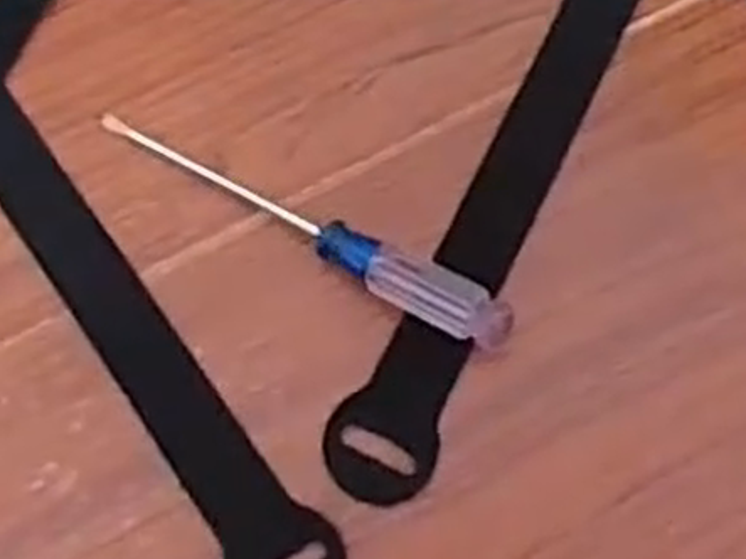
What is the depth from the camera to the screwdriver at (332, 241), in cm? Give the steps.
Edge pixels: (101, 125), (510, 330)
Real size across the view ≈ 11.9 cm
Size in the image = √((510 − 101)² + (330 − 125)²) = 457 px
Focal length ≈ 1240 px
Depth = focal length × real size / size in the image = 1240 × 11.9 / 457 = 32.3 cm
